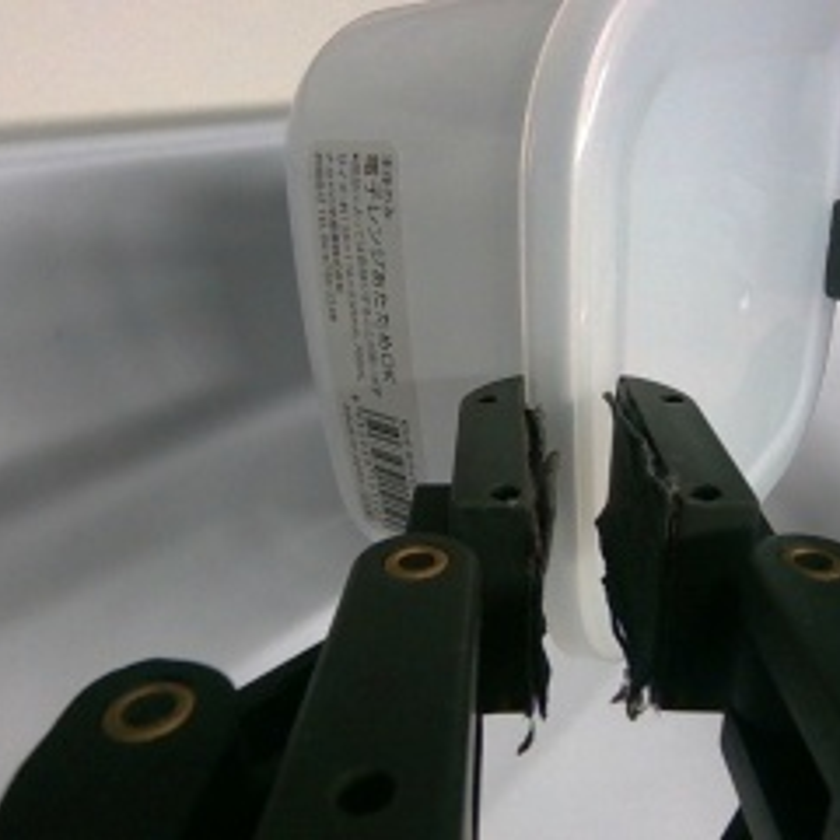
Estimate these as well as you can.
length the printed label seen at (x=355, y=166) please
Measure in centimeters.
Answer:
7.6
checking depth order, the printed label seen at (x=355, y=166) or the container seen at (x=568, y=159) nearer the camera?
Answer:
container
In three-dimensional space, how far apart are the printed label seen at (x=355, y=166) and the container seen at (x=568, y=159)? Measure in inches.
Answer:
2.1
